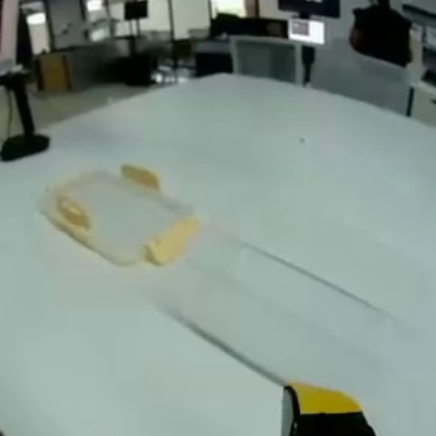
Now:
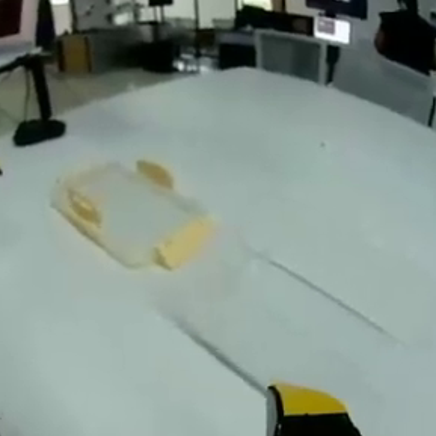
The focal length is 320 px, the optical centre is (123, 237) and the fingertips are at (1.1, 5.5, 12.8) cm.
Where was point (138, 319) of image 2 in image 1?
[133, 313]
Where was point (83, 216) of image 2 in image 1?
[72, 221]
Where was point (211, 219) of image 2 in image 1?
[198, 217]
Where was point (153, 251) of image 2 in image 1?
[143, 248]
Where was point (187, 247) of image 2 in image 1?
[176, 244]
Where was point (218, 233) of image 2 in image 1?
[205, 229]
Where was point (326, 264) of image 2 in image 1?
[314, 252]
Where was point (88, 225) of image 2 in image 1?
[77, 229]
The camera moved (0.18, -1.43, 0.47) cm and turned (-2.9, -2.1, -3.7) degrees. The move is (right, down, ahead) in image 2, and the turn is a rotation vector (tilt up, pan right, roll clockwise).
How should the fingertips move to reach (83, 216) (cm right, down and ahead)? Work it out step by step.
Same point in image 1: (72, 221)
Lens distortion: small
Corrected for the turn = (72, 221) rotated by (2.9, 2.1, 3.7) degrees = (85, 202)
Disparity in y = 202 - 216 = -14 px
Pixels from centre = 202 - 237 = -35 px
Depth = (focal length · move down - pixels from centre · move ahead) / disparity = (320 · (-1.43) - (-35) · 0.47) / (-14) = (-457.6 - (-16.45)) / (-14) = -441.15 / (-14) = 31.5 cm
Right of the camera = (x - centre x) · depth / focal length = (83 - 123) · 31.5 / 320 = -3.9 cm
Down from the camera = (y - centre y) · depth / focal length = (216 - 237) · 31.5 / 320 = -2.1 cm
Offset = (right, down, depth) - fingertips = (-3.9, -2.1, 31.5) - (1.1, 5.5, 12.8) = (-5.0, -7.6, 18.7) cm
Would the fingertips close on that exact spot? no
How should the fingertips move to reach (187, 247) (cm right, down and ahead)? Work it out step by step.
Same point in image 1: (176, 244)
Lens distortion: small
Corrected for the turn = (176, 244) rotated by (2.9, 2.1, 3.7) degrees = (188, 232)
Disparity in y = 232 - 247 = -15 px
Pixels from centre = 232 - 237 = -5 px
Depth = (focal length · move down - pixels from centre · move ahead) / disparity = (320 · (-1.43) - (-5) · 0.47) / (-15) = (-457.6 - (-2.35)) / (-15) = -455.25 / (-15) = 30.4 cm
Right of the camera = (x - centre x) · depth / focal length = (187 - 123) · 30.4 / 320 = 6.1 cm
Down from the camera = (y - centre y) · depth / focal length = (247 - 237) · 30.4 / 320 = 0.9 cm
Offset = (right, down, depth) - fingertips = (6.1, 0.9, 30.4) - (1.1, 5.5, 12.8) = (5.0, -4.6, 17.6) cm
Would the fingertips close on that exact spot? no
